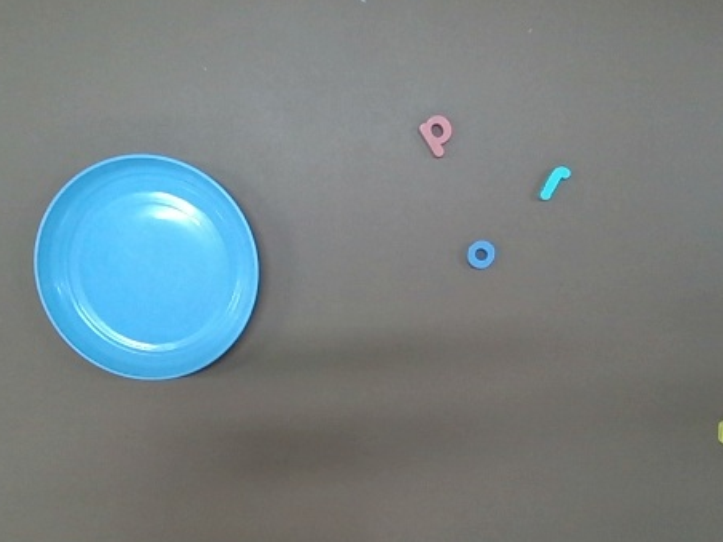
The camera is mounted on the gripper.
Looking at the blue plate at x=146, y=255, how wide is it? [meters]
0.196 meters

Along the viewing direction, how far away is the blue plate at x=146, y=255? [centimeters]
55.8 centimeters

